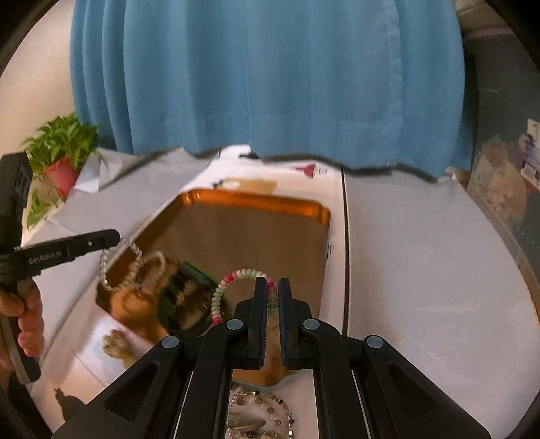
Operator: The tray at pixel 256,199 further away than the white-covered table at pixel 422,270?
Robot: Yes
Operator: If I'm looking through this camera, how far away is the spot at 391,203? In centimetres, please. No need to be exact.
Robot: 32
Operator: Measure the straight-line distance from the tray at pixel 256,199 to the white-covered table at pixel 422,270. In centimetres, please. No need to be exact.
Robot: 26
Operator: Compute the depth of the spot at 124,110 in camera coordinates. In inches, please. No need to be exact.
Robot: 18
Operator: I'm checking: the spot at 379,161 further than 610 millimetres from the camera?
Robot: No
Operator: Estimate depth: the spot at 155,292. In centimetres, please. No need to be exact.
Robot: 20
